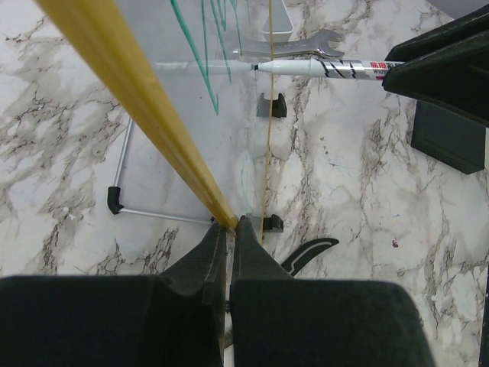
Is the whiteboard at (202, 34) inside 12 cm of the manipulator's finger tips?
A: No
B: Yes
B
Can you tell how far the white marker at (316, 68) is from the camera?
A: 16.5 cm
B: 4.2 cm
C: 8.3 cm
A
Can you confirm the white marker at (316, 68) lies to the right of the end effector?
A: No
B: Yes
B
